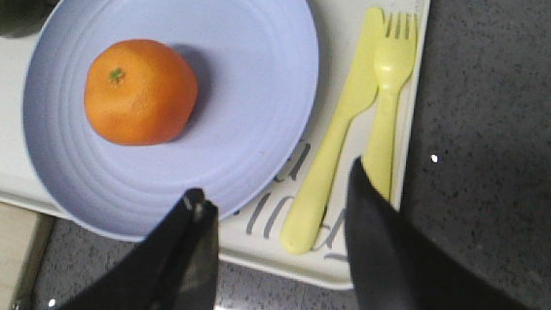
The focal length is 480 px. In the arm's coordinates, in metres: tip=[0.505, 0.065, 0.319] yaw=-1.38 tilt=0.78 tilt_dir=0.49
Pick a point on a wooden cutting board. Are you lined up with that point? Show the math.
Wooden cutting board: at (4, 236)
Spot straight below the gripper: (373, 256)
Gap right in the image ~ -0.254 m
Gap up in the image ~ 0.021 m
Image right, in the arm's axes = (cos(yaw), sin(yaw)) = (cos(-1.38), sin(-1.38)) = (0.190, -0.982)
Image up, in the arm's axes = (-sin(yaw), cos(yaw)) = (0.982, 0.190)
Move = gap right * image right + gap up * image up = -0.254 * (0.190, -0.982) + 0.021 * (0.982, 0.190) = (-0.028, 0.253) m
Goal = tip + move = (0.505, 0.065) + (-0.028, 0.253) = (0.477, 0.318) m
Length of the move = sqrt((-0.028)**2 + 0.253**2) = 0.255 m
Lined up (within 0.02 m)? 0.255 >= 0.02, so no
